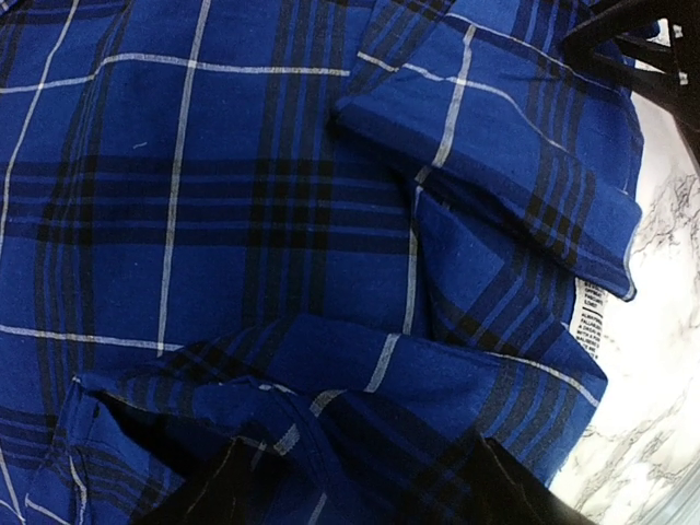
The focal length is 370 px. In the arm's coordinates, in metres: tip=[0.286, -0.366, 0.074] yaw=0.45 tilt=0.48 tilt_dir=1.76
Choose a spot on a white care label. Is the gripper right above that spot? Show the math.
White care label: pixel (592, 316)
Spot straight below the gripper: (359, 459)
Offset right in the picture: about 0.120 m
Offset up in the picture: about 0.030 m
Picture right, in the arm's axes = (cos(yaw), sin(yaw)) = (cos(0.45), sin(0.45)) = (0.900, 0.435)
Picture up, in the arm's axes = (-sin(yaw), cos(yaw)) = (-0.435, 0.900)
Move = offset right * picture right + offset up * picture up = 0.120 * (0.900, 0.435) + 0.030 * (-0.435, 0.900) = (0.095, 0.079) m
Target = tip + move = (0.286, -0.366) + (0.095, 0.079) = (0.381, -0.287) m
Distance to move = sqrt(0.095^2 + 0.079^2) = 0.124 m
Lined up (within 0.02 m)? 0.124 >= 0.02, so no
